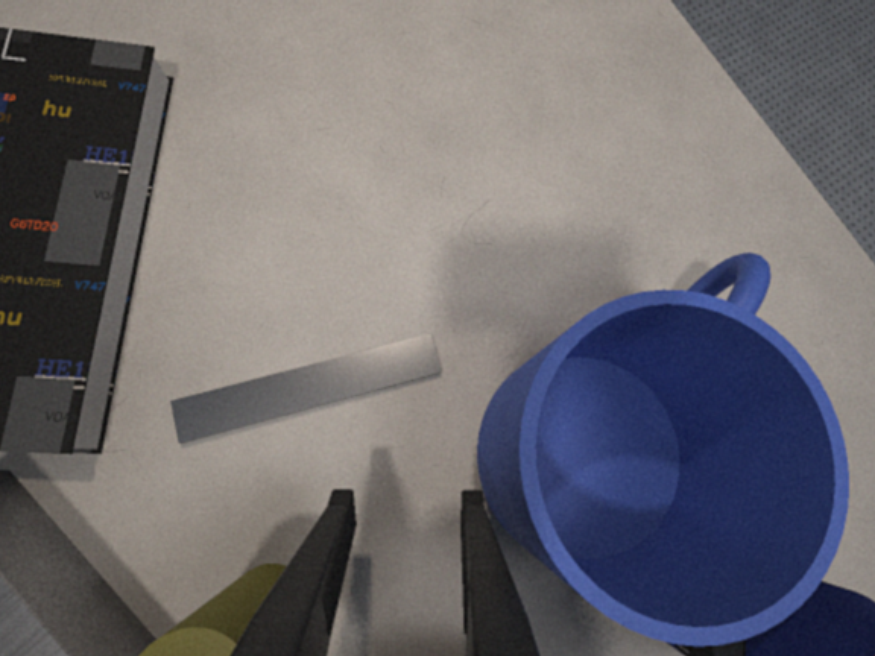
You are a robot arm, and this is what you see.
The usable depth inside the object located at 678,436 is 75 mm.
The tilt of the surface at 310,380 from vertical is 90°.
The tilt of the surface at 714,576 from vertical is 0°.
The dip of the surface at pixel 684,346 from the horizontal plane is 90°.
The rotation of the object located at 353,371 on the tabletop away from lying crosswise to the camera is 16°.
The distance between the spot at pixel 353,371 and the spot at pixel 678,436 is 146 mm.
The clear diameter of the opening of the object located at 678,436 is 87 mm.
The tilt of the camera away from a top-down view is 16°.
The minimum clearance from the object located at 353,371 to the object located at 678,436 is 25 mm.
